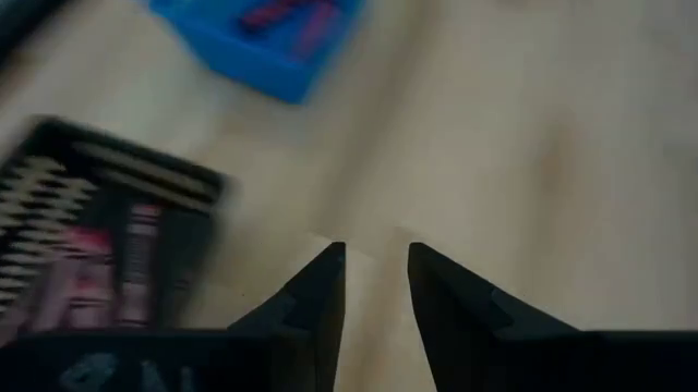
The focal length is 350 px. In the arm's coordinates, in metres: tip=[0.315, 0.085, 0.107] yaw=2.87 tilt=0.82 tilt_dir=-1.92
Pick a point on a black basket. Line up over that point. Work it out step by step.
Black basket: pixel (103, 234)
Where the gripper would land: (354, 315)
Offset right in the picture ≈ -0.153 m
Offset up in the picture ≈ 0.045 m
Picture right, in the arm's axes = (cos(yaw), sin(yaw)) = (cos(2.87), sin(2.87)) = (-0.963, 0.268)
Picture up, in the arm's axes = (-sin(yaw), cos(yaw)) = (-0.268, -0.963)
Move = offset right * picture right + offset up * picture up = -0.153 * (-0.963, 0.268) + 0.045 * (-0.268, -0.963) = (0.135, -0.084) m
New position = tip + move = (0.315, 0.085) + (0.135, -0.084) = (0.450, 0.001) m
Length of the move = sqrt(0.135^2 + (-0.084)^2) = 0.159 m
Lined up to begin with (within 0.02 m)? 0.159 >= 0.02, so no
